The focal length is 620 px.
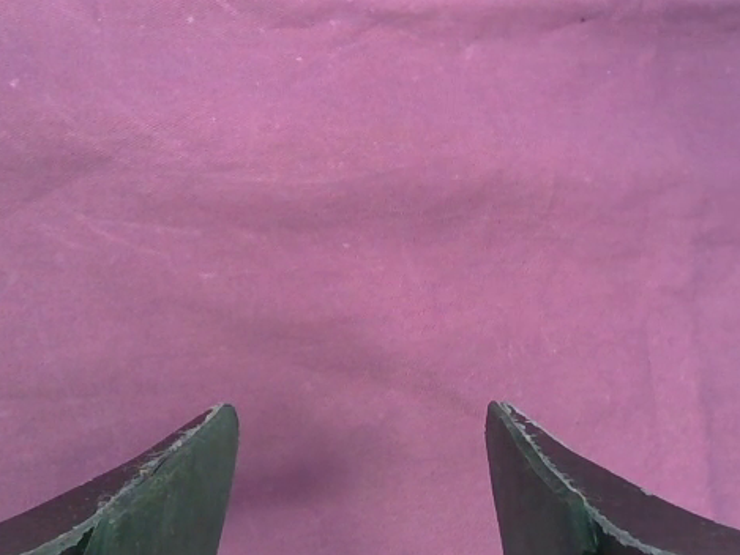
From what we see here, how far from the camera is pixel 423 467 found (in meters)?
0.212

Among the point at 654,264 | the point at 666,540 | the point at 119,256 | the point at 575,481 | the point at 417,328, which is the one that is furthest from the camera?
the point at 654,264

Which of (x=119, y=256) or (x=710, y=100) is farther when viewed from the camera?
(x=710, y=100)

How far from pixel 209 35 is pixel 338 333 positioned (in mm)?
104

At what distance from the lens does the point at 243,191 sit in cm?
20.2

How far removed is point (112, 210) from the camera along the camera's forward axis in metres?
0.192

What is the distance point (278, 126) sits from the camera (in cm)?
20.5

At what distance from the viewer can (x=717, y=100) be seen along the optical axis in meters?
0.253

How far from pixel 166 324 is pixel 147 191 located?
0.041 m

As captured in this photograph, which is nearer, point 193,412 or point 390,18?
point 193,412

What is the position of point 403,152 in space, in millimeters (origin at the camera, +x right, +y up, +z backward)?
(12, 43, -215)

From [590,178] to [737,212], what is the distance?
0.239ft

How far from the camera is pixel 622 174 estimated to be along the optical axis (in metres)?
0.237

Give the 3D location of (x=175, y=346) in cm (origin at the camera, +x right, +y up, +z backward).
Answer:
(-6.1, -2.2, -19.4)

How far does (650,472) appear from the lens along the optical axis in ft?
0.772

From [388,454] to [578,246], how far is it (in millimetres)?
106

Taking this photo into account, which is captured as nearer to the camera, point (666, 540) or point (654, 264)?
point (666, 540)

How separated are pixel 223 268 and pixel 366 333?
5.2 cm

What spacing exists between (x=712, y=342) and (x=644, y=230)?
0.186 feet

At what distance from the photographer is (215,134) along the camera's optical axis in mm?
200

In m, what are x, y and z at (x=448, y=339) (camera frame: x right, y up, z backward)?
(0.028, -0.022, -0.217)

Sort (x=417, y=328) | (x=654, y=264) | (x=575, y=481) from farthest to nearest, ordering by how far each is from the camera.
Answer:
(x=654, y=264), (x=417, y=328), (x=575, y=481)

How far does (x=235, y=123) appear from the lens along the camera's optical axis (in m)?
0.202
